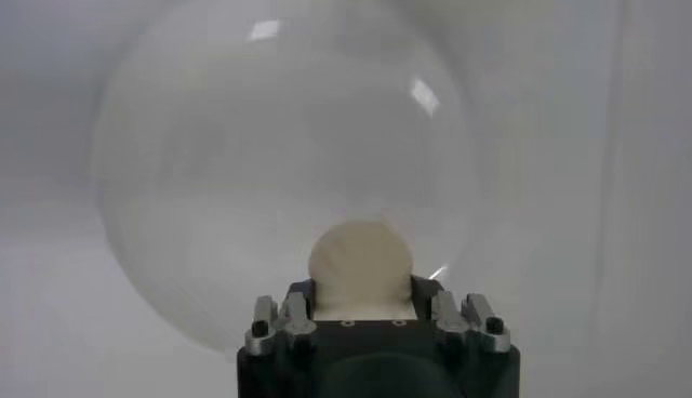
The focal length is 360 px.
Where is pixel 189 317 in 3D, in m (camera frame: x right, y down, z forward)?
(-0.138, 0.098, 0.308)

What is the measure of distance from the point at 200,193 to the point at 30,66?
15.7 centimetres

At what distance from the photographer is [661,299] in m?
0.35

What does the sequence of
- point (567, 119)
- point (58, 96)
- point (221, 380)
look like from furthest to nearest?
point (567, 119), point (221, 380), point (58, 96)

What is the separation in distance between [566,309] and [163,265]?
1.309ft

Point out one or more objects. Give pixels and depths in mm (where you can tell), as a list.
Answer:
- baozi [360, 254]
- plate [194, 194]: 304 mm

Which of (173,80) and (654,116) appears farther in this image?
(654,116)

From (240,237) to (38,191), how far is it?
16.0 centimetres

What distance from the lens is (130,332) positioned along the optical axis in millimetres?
305

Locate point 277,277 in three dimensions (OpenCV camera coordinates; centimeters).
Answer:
(-6.5, 6.6, 32.0)

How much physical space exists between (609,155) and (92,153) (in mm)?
494

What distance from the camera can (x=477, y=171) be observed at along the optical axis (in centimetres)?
35.7

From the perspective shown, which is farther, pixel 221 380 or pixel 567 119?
pixel 567 119

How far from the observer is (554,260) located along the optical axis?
0.37m

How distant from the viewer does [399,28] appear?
32.5 centimetres

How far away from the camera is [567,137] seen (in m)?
0.36

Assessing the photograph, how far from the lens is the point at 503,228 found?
36.7 centimetres

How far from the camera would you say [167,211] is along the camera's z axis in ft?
0.99
